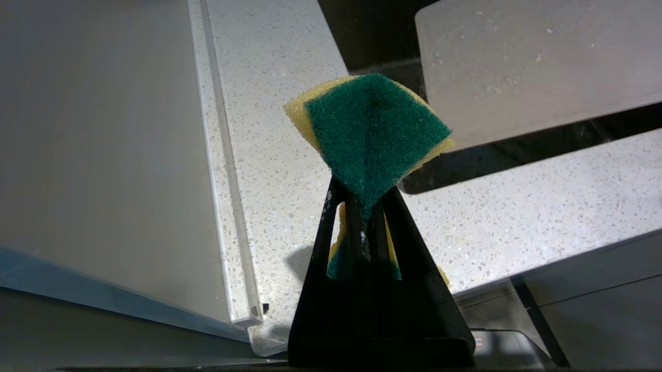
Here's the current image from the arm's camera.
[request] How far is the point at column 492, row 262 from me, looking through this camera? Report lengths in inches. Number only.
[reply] 11.6
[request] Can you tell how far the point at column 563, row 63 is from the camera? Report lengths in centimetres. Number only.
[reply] 39.2
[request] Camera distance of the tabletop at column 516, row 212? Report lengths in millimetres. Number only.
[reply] 314
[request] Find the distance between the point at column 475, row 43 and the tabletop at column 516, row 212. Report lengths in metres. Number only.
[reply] 0.241
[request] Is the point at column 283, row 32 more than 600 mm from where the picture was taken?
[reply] No.
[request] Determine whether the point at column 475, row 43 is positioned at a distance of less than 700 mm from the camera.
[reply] Yes.
